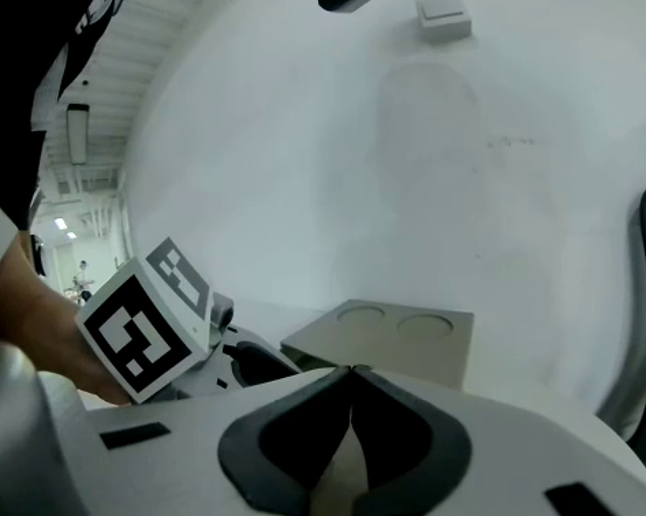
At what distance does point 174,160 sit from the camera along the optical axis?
893 millimetres

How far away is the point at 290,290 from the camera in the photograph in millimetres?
528

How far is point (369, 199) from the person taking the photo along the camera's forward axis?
0.367m

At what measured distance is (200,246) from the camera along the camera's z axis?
808 mm

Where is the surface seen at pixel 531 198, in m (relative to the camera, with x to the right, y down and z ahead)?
(0.315, -0.093, 0.213)

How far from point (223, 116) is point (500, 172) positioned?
0.784 metres

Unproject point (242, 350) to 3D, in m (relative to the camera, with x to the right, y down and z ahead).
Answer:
(-0.072, 0.080, 0.171)

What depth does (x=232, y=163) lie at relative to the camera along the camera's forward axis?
23.12 inches

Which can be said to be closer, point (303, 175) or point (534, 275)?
point (534, 275)

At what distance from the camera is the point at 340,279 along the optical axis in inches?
17.04

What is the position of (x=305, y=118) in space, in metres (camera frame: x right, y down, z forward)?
(-0.047, -0.311, 0.411)

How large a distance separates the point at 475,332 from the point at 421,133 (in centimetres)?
36.7

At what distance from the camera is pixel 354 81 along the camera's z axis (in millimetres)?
331

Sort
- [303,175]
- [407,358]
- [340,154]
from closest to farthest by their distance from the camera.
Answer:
[407,358]
[340,154]
[303,175]

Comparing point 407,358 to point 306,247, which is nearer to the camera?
point 407,358

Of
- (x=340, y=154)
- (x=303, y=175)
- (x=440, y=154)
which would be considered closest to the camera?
(x=440, y=154)

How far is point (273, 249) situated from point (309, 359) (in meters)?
0.337

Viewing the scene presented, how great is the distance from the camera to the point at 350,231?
0.402m

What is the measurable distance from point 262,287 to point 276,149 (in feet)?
1.231

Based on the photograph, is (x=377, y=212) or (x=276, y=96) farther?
(x=276, y=96)

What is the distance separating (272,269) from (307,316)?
0.546ft

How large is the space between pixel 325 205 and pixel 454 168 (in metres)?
0.254

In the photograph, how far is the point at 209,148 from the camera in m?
0.662
